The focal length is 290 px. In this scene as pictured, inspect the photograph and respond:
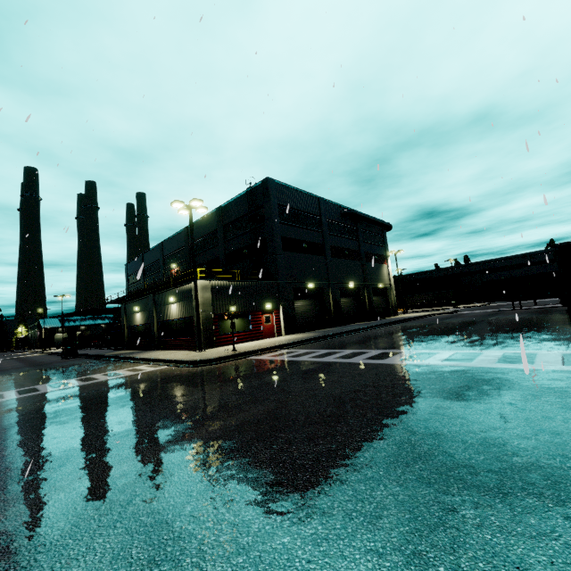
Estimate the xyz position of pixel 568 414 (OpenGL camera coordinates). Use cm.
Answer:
(437, -199, -440)

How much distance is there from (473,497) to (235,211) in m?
30.7

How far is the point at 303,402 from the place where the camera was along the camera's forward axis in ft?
21.0

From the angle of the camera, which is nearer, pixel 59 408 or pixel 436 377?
pixel 436 377

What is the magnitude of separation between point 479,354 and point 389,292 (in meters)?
34.5

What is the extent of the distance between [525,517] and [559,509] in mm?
345

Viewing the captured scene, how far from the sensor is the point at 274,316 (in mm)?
25203

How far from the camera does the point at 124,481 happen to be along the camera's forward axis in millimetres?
3828

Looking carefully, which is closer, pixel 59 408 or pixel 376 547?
pixel 376 547

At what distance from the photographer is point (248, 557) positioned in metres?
2.38

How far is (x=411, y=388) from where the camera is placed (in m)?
6.61

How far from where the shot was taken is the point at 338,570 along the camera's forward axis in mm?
2174

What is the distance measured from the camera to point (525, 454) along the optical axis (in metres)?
3.45

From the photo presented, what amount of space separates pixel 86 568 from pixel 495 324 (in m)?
22.4

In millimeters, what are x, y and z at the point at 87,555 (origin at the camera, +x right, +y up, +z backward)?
(-1795, -2452, -2594)

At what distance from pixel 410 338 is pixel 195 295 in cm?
1352

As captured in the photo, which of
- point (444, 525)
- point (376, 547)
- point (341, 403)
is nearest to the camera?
point (376, 547)

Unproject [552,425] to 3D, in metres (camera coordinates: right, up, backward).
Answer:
(3.85, -2.01, -4.11)

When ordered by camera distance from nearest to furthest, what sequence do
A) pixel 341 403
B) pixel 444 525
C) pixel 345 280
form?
pixel 444 525 < pixel 341 403 < pixel 345 280

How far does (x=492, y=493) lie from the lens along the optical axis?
2.83 meters

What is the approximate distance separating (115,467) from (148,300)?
81.9 ft

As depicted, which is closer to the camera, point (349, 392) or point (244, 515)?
point (244, 515)

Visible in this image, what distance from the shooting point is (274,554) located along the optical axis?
2.38 metres
